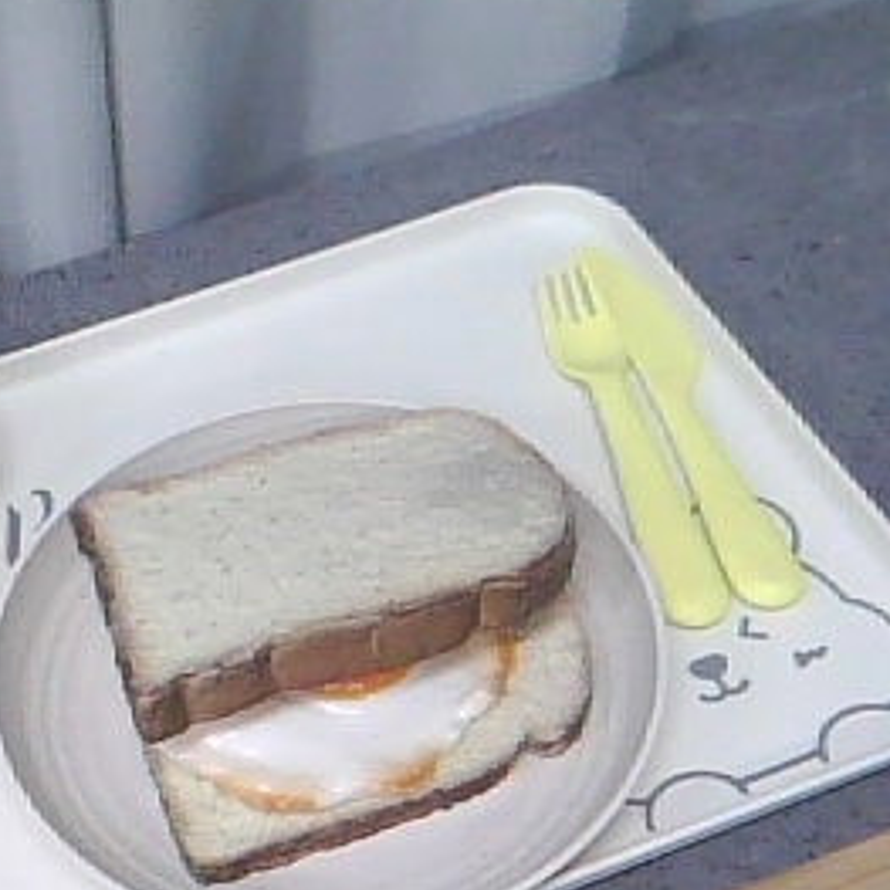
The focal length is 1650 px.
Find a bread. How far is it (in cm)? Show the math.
Location: (329, 556)
Endpoints: (106, 622), (562, 483)
Span in the image = √((562 - 106)² + (622 - 483)²) = 477 px
True span ≈ 13.9 cm
Depth = focal length × true span / span in the image = 1650 × 13.9 / 477 = 48.1 cm
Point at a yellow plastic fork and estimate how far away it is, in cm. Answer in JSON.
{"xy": [587, 343], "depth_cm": 57.9}
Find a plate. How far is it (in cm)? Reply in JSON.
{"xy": [441, 871], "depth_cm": 46.7}
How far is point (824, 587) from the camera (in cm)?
51.5
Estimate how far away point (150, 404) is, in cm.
58.6
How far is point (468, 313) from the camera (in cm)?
59.9
